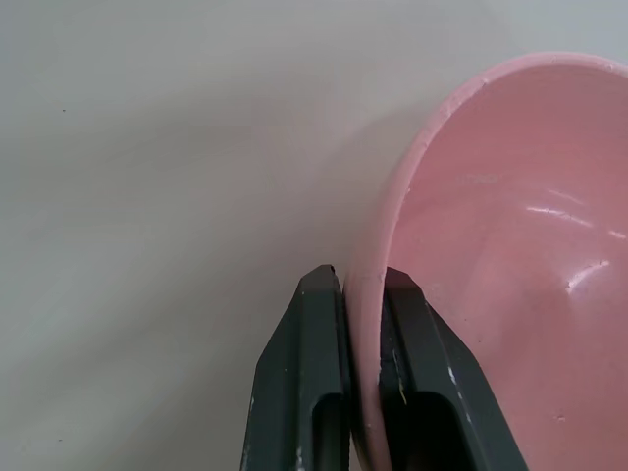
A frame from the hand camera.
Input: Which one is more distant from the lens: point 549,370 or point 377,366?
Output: point 549,370
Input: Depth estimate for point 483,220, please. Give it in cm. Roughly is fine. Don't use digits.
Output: twelve centimetres
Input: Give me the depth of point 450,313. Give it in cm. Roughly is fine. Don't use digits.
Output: twelve centimetres
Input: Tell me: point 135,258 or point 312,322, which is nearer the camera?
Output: point 312,322
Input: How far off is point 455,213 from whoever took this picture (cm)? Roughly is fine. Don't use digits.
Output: twelve centimetres
